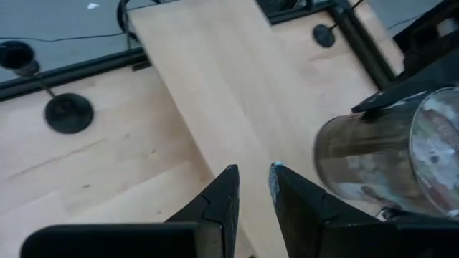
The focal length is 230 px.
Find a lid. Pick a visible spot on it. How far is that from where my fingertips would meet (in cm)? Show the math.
Where the fingertips would meet: pixel (252, 172), depth ≈ 11.0 cm
Lid: pixel (434, 139), depth ≈ 14.2 cm
Forward = object depth − fingertip depth = 14.2 − 11.0 = 3.2 cm
Right of the fingertips ≈ 11.5 cm
Down from the fingertips ≈ -1.4 cm
Distance = √(forward² + right² + down²) = √(3.2² + 11.5² + (-1.4)²) = 12.0 cm
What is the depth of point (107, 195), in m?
0.360
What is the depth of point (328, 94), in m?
0.557
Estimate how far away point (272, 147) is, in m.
0.306
